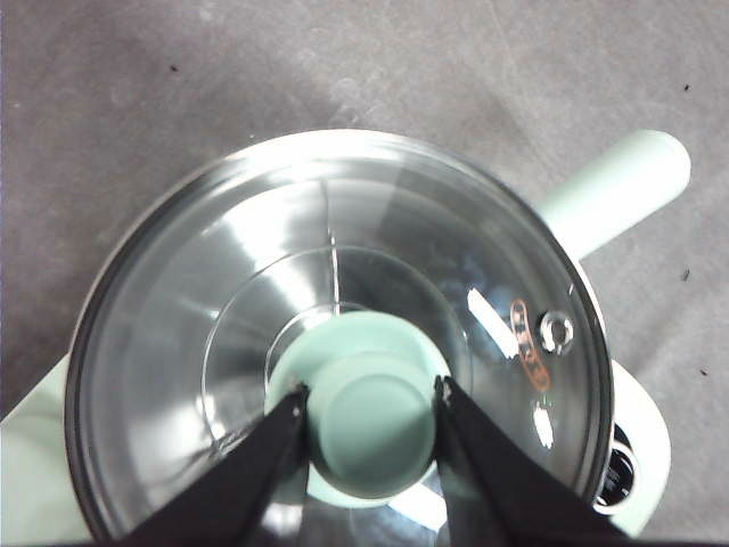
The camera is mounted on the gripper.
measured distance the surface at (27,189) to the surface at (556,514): 12.2 inches.
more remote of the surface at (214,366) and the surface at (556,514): The surface at (214,366).
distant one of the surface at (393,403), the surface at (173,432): The surface at (173,432).
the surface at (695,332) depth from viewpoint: 12.9 inches.
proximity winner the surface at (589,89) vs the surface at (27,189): The surface at (27,189).
